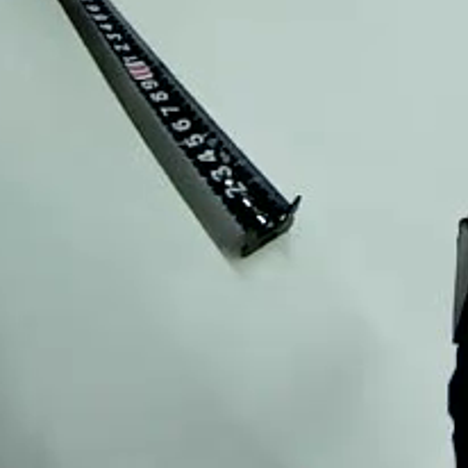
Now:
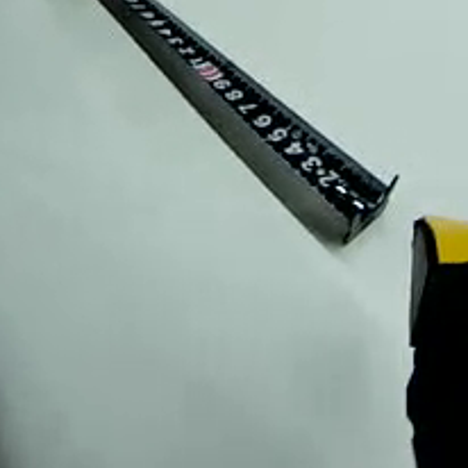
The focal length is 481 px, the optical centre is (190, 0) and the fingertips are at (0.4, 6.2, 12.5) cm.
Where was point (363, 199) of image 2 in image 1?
[266, 215]
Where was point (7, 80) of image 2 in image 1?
out of view
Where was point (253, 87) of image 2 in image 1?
[178, 90]
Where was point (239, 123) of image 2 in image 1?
[158, 126]
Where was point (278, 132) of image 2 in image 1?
[194, 138]
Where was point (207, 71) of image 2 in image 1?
[138, 70]
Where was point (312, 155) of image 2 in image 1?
[223, 165]
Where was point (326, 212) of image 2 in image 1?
[227, 223]
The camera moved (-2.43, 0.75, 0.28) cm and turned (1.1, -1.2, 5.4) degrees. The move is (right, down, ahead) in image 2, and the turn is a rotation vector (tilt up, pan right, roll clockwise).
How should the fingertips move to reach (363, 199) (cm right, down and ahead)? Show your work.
Same point in image 1: (266, 215)
Lens distortion: too large to triangulate
Depth by eye: about 15.5 cm
Right of the camera: about 6.2 cm
Down from the camera: about 7.2 cm
Offset = (right, down, depth) - fingertips = (6.2, 7.2, 15.5) - (0.4, 6.2, 12.5) = (5.8, 1.0, 3.0) cm
If I closed now, would that point be between the fingertips? no
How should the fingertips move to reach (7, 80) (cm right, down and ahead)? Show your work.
Same point in image 1: out of view, so can't triangulate
Depth by eye: about 24.5 cm
Right of the camera: about -9.9 cm
Down from the camera: about 4.4 cm
Offset = (right, down, depth) - fingertips = (-9.9, 4.4, 24.5) - (0.4, 6.2, 12.5) = (-10.3, -1.8, 12.0) cm
If I closed now, would that point be between the fingertips? no
